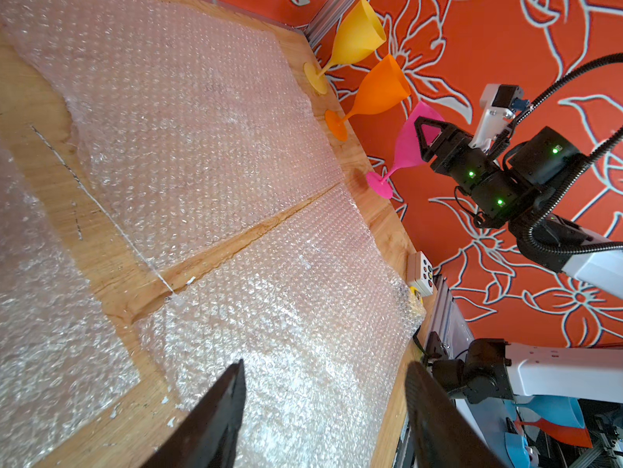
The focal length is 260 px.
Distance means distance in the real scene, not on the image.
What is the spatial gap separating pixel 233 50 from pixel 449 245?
673 millimetres

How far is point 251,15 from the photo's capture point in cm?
53.7

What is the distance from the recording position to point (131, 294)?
231 mm

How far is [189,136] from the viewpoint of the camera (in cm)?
31.9

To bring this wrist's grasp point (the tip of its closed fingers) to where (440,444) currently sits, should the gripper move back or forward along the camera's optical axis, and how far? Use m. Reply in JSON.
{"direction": "back", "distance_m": 0.028}

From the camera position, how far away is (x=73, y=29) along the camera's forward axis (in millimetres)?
268

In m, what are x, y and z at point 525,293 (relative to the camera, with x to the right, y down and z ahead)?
(0.561, 0.146, 0.657)

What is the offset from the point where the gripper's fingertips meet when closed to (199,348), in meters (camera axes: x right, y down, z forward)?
(-0.109, 0.051, 0.156)

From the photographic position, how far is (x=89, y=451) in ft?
0.614

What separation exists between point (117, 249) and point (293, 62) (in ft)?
1.661

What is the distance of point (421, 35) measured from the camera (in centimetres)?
59.1

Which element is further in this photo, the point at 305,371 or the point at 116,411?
the point at 305,371

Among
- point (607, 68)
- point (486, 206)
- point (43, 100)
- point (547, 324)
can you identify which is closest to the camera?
point (43, 100)

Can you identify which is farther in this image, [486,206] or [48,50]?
[486,206]

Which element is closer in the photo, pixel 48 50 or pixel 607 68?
pixel 48 50

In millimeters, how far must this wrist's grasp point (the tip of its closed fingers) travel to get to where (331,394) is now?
281

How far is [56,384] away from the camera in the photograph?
0.187 m

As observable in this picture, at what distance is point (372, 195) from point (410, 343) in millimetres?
309

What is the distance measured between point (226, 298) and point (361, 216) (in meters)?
0.339

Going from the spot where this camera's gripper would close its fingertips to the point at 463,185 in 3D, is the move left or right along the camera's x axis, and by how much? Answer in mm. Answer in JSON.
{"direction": "right", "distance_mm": 241}

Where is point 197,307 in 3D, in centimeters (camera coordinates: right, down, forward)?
(-11.0, 6.7, 26.4)

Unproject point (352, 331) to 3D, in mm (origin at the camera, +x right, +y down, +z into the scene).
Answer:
(64, 140, 403)

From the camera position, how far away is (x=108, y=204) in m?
0.240

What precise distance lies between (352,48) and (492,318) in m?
0.756

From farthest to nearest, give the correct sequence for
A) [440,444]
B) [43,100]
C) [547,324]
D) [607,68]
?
1. [547,324]
2. [607,68]
3. [43,100]
4. [440,444]

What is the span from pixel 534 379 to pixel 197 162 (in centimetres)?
58.7

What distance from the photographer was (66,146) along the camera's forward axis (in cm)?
23.4
